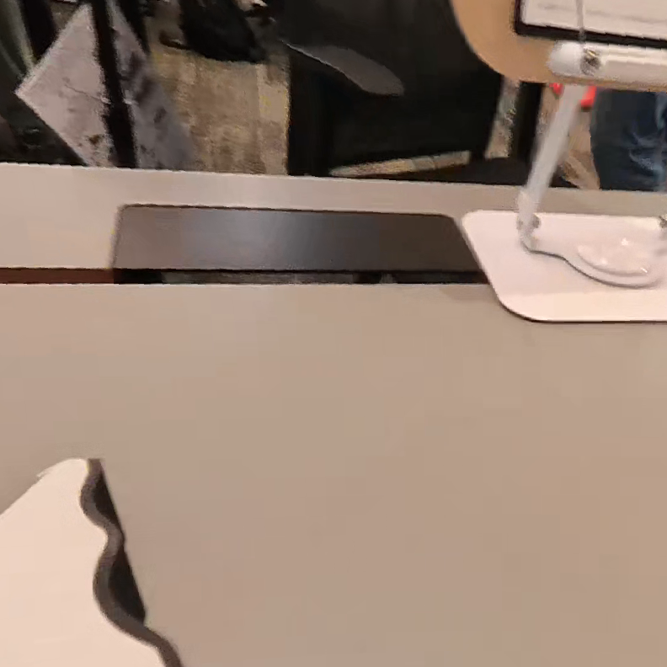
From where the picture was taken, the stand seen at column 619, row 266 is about 52 cm away.
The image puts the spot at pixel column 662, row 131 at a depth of 172 cm.
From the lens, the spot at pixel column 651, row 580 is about 28 cm away.
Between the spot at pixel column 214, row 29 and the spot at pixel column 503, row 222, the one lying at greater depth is the spot at pixel column 214, row 29.
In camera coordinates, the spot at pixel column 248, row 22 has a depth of 387 cm.
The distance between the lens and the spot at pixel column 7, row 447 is 36 cm.
